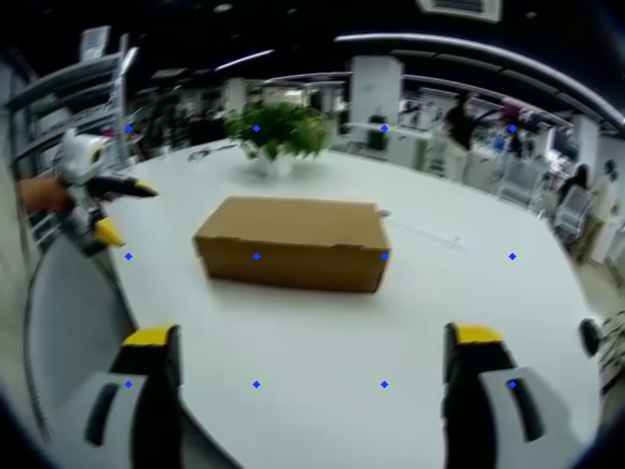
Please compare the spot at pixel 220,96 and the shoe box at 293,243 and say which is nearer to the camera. shoe box at 293,243
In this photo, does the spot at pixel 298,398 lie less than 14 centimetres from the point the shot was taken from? no
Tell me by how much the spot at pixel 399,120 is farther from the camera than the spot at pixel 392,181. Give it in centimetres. 397.6
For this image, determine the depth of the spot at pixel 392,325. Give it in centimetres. 30.0
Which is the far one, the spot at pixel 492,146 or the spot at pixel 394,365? spot at pixel 492,146
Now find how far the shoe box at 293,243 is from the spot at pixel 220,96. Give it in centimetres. 706.4
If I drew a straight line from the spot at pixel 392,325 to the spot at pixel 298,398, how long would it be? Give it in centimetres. 16.8
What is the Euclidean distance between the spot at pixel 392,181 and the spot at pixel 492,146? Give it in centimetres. 499.5
